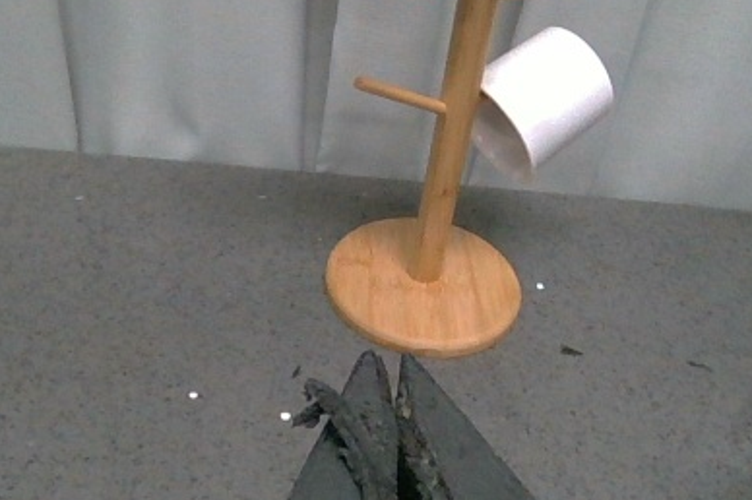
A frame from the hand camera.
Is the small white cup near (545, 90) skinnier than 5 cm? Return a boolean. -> False
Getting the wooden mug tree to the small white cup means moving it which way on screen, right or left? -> Right
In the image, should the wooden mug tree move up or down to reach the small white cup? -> Up
